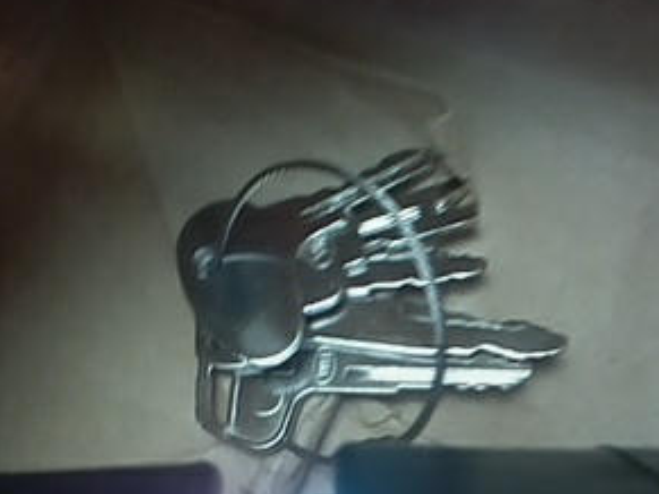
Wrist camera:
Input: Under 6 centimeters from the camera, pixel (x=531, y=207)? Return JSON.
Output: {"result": false}
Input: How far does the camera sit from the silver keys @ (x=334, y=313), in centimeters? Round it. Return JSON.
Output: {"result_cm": 14}
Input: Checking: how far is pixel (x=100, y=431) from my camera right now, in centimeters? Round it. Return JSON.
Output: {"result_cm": 14}
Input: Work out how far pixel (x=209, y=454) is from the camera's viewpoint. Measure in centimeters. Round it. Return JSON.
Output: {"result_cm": 14}
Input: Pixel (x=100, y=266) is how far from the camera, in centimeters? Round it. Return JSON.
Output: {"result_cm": 15}
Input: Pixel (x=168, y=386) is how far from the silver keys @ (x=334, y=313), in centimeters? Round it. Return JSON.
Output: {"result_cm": 3}
